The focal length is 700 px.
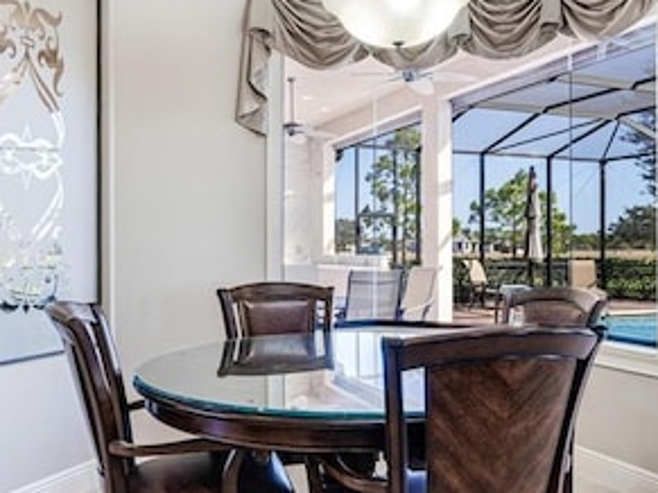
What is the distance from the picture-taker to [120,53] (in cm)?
353

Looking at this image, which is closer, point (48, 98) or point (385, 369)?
point (385, 369)

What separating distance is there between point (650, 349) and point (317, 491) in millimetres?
2071

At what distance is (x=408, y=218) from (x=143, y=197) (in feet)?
8.90

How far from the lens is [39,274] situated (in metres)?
3.22

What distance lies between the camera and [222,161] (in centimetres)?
373

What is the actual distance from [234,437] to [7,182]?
1.90 m

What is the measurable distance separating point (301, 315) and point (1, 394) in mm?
1342

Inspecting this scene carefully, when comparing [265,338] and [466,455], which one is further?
[265,338]

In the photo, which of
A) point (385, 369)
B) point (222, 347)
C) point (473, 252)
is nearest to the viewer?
point (385, 369)

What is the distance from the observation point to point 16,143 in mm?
3109

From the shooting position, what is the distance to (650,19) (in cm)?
332

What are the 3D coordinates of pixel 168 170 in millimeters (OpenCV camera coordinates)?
(-832, -394, 3628)

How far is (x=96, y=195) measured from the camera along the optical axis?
3.54 m

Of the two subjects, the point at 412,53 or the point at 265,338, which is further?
the point at 412,53

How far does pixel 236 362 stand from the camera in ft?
7.84

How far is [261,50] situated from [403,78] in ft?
2.92

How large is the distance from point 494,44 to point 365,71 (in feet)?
5.59

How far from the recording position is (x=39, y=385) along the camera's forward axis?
3217 millimetres

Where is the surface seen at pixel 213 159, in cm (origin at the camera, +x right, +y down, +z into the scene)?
(-61, -46, 372)

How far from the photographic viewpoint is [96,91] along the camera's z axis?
11.6 ft

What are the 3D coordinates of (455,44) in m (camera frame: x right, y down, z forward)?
(0.68, -1.08, 3.75)

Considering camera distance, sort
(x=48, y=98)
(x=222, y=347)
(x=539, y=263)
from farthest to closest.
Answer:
(x=539, y=263), (x=48, y=98), (x=222, y=347)
